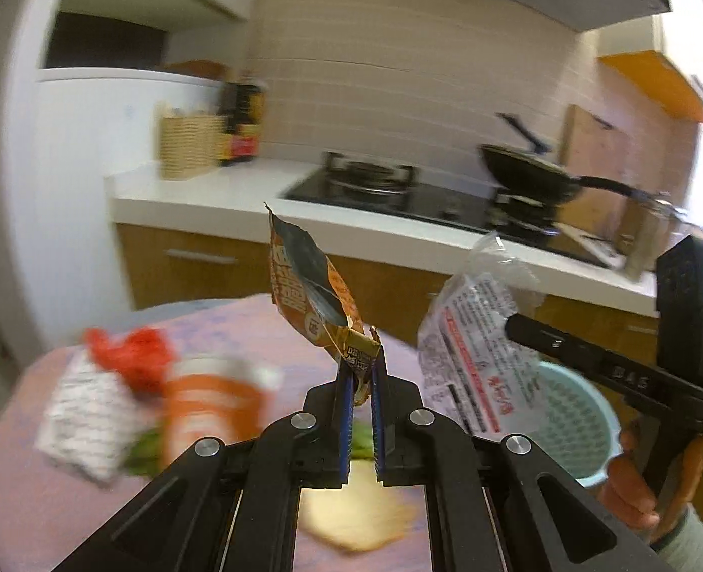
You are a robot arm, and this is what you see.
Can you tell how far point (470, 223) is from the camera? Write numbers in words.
Twenty-one inches
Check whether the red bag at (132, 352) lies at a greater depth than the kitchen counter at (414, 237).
No
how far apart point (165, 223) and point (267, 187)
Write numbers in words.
Eight inches
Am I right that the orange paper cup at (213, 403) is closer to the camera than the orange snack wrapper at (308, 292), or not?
No
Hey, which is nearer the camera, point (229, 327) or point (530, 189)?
Point (229, 327)
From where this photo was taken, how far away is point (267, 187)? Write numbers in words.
Twenty-three inches
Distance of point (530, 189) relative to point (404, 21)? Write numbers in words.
Twenty-six inches
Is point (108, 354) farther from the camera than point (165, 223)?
No
